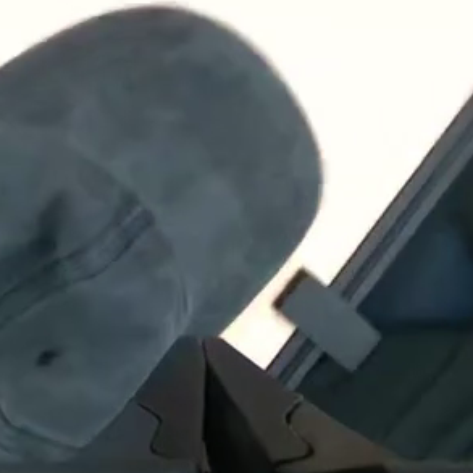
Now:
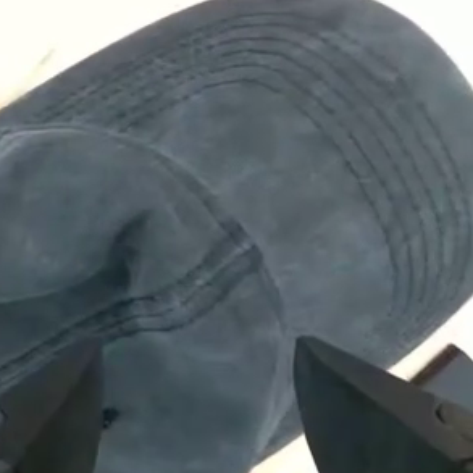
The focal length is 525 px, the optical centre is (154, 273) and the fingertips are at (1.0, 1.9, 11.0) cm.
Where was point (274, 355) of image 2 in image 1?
[170, 288]
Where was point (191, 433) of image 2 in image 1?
[114, 352]
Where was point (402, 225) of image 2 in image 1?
[249, 183]
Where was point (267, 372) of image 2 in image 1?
[166, 301]
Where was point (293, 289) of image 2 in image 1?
[179, 235]
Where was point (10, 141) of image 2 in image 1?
out of view
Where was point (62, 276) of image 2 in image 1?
[3, 247]
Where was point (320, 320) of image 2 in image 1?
[199, 261]
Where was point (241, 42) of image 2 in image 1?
[118, 54]
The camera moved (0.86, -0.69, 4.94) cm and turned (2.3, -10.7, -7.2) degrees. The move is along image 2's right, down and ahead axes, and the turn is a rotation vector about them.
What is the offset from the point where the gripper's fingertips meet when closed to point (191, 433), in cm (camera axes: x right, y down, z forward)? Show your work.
In image 1: (114, 352)
Lens distortion: small
With the camera's turn undone = (114, 352) rotated by (-2.3, 10.7, 7.2) degrees = (201, 374)
Disparity in y = 374 - 433 = -59 px
Pixels from centre = 374 - 273 = 101 px
Depth = (focal length · move down - pixels from centre · move ahead) / disparity = (525 · (-0.69) - 101 · 4.94) / (-59) = (-362.25 - 498.94) / (-59) = -861.19 / (-59) = 14.6 cm
Right of the camera = (x - centre x) · depth / focal length = (191 - 154) · 14.6 / 525 = 1.0 cm
Down from the camera = (y - centre y) · depth / focal length = (433 - 273) · 14.6 / 525 = 4.4 cm
Offset = (right, down, depth) - fingertips = (1.0, 4.4, 14.6) - (1.0, 1.9, 11.0) = (0.0, 2.5, 3.6) cm
Would closing now pinch that exact spot? no
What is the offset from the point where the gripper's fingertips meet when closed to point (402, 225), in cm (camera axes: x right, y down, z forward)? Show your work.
In image 1: (249, 183)
Lens distortion: small
With the camera's turn undone = (249, 183) rotated by (-2.3, 10.7, 7.2) degrees = (364, 220)
Disparity in x = 364 - 402 = -38 px
Pixels from centre = 364 - 154 = 210 px
Depth = (focal length · move right - pixels from centre · move ahead) / disparity = (525 · 0.86 - 210 · 4.94) / (-38) = (451.5 - 1037.4) / (-38) = -585.9 / (-38) = 15.4 cm
Right of the camera = (x - centre x) · depth / focal length = (402 - 154) · 15.4 / 525 = 7.3 cm
Down from the camera = (y - centre y) · depth / focal length = (225 - 273) · 15.4 / 525 = -1.4 cm
Offset = (right, down, depth) - fingertips = (7.3, -1.4, 15.4) - (1.0, 1.9, 11.0) = (6.3, -3.3, 4.4) cm
Would closing now pinch that exact spot? no
